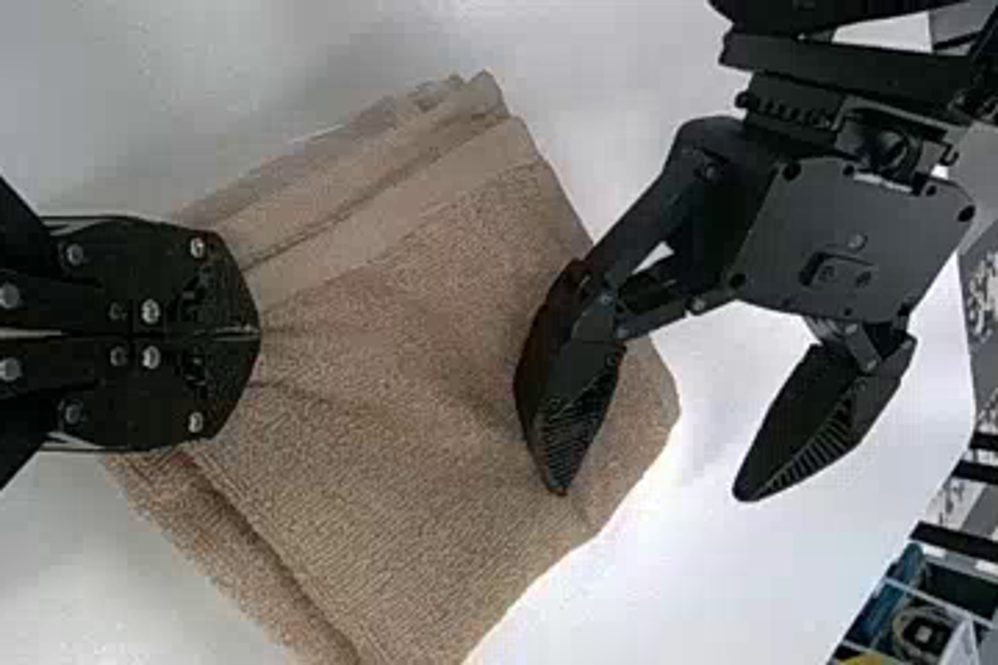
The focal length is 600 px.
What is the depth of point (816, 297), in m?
0.192
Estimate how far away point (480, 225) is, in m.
0.232
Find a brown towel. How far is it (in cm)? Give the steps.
Pixel: (364, 516)
Edges: (249, 179), (501, 613)
Apparent span = √((501 − 249)² + (613 − 179)²) = 502 px
Real span ≈ 18.2 cm
Depth = focal length × real span ÷ apparent span = 600 × 18.2 ÷ 502 = 21.8 cm
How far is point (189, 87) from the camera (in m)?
0.198
